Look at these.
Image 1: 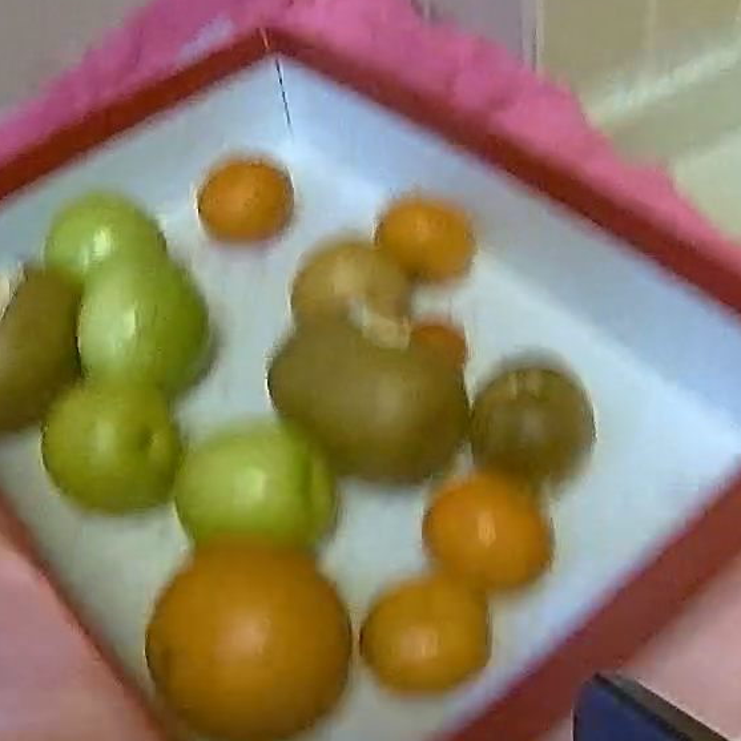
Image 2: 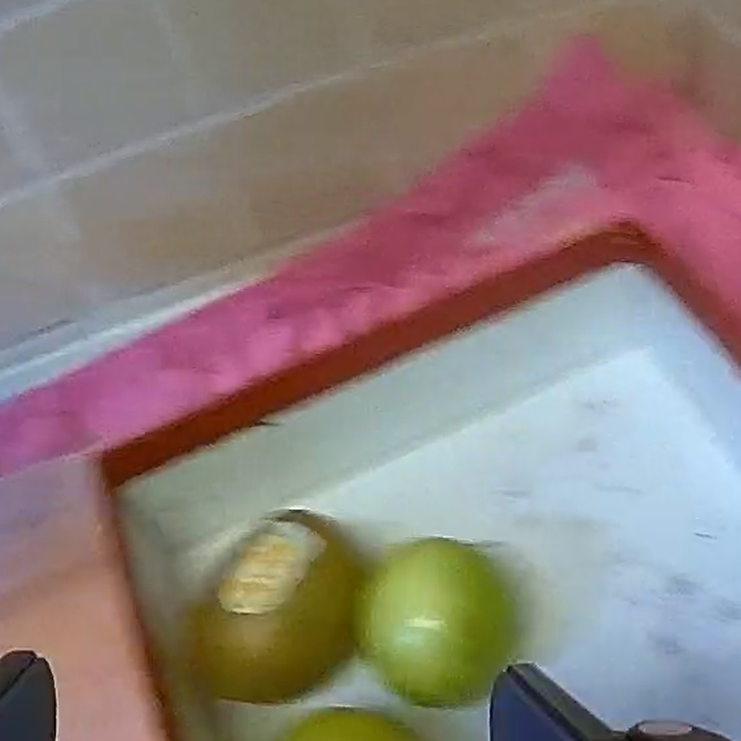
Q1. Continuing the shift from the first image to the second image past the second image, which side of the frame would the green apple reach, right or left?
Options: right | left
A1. right

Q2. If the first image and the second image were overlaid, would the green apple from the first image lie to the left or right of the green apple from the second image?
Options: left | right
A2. left

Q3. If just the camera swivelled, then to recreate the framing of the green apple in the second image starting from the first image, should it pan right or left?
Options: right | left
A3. left

